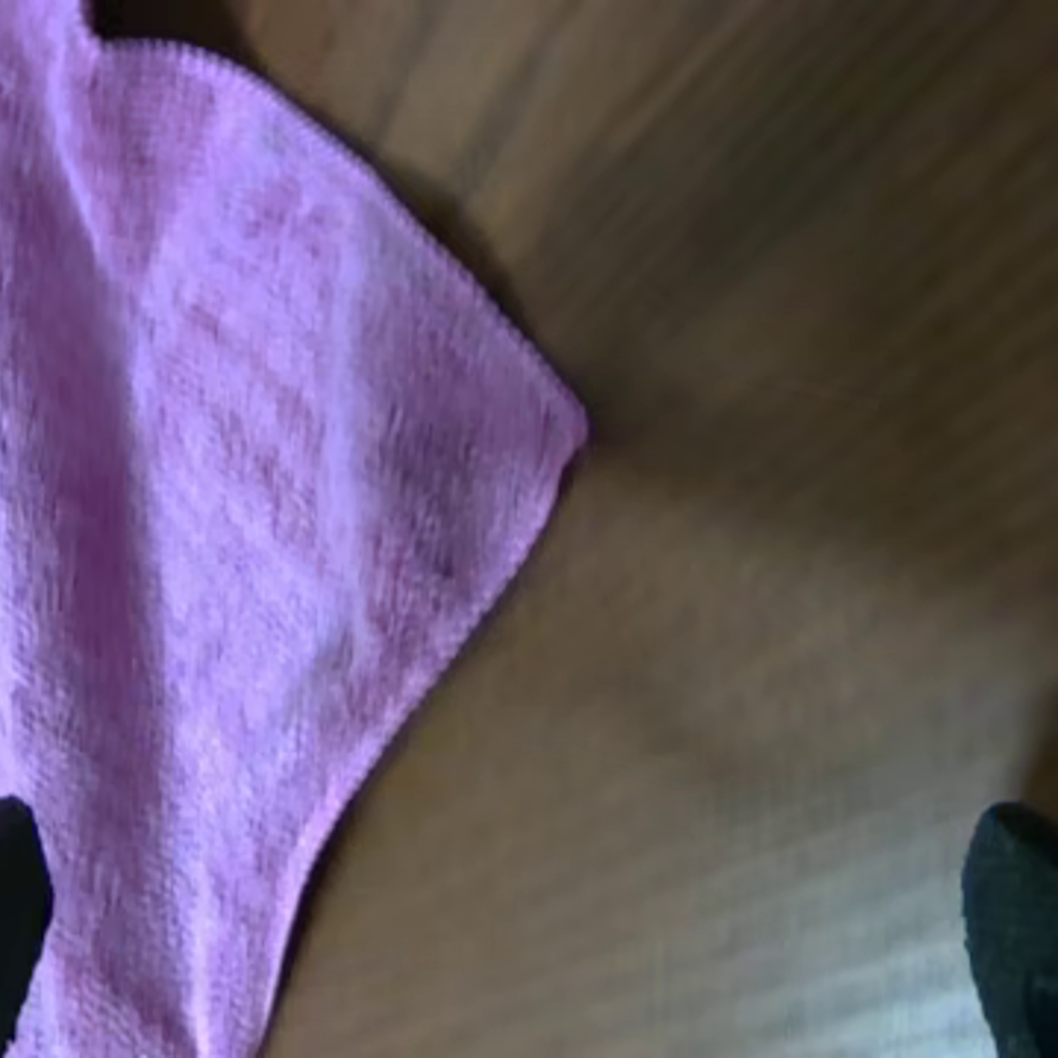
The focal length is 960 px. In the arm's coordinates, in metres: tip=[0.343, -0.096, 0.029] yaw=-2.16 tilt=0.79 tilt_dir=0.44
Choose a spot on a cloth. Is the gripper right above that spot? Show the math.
Cloth: pixel (198, 436)
Going straight down, the gripper lands at: (691, 782)
Gap right in the image ≈ -0.110 m
Gap up in the image ≈ 0.048 m
Image right, in the arm's axes = (cos(yaw), sin(yaw)) = (cos(-2.16), sin(-2.16)) = (-0.556, -0.831)
Image up, in the arm's axes = (-sin(yaw), cos(yaw)) = (0.831, -0.556)
Move = gap right × image right + gap up × image up = -0.110 × (-0.556, -0.831) + 0.048 × (0.831, -0.556) = (0.101, 0.065) m
Goal = tip + move = (0.343, -0.096) + (0.101, 0.065) = (0.444, -0.031) m
Length of the move = √(0.101² + 0.065²) = 0.120 m
Lined up (within 0.02 m)? 0.120 ≥ 0.02, so no
